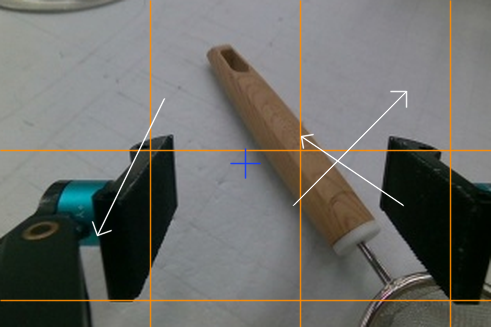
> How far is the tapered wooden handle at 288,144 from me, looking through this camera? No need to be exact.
15 cm
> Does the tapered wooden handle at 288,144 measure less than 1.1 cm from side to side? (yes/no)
No
